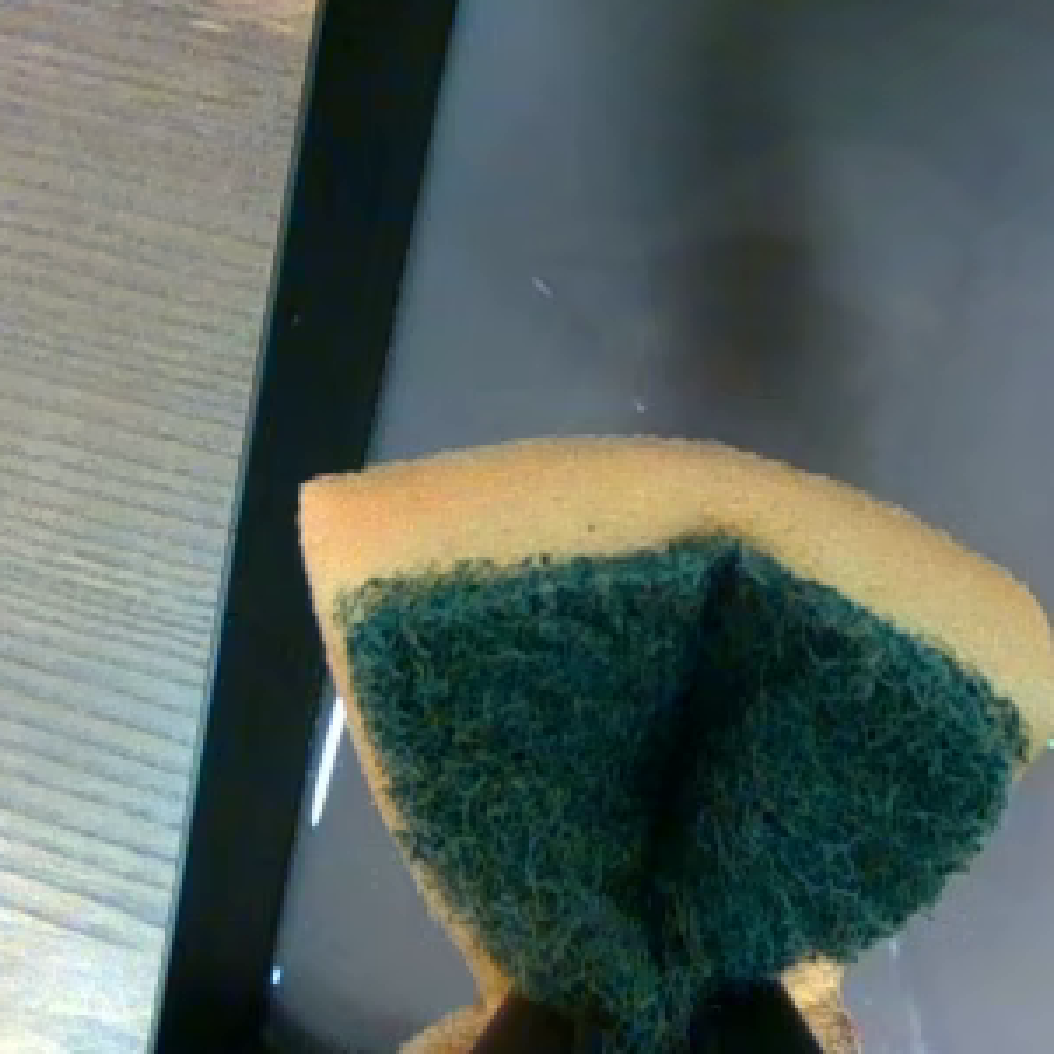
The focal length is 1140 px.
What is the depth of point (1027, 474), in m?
0.197
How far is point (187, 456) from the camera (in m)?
0.208
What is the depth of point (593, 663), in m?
0.079
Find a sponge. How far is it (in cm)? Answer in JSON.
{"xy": [705, 691], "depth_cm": 8.2}
